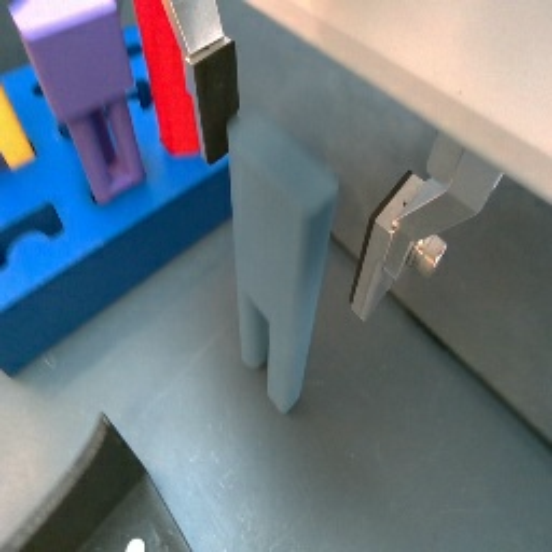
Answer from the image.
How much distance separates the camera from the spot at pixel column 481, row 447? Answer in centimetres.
The depth is 23.4 cm.
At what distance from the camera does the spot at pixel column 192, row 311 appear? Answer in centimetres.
Its depth is about 27.9 cm.
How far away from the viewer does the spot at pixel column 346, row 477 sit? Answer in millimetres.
Its depth is about 223 mm.
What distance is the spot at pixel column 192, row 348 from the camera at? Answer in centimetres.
I'd say 26.4 cm.
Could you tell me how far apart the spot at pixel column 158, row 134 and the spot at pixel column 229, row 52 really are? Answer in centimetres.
Somewhere around 19.5 cm.
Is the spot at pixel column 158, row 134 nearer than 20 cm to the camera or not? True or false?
false
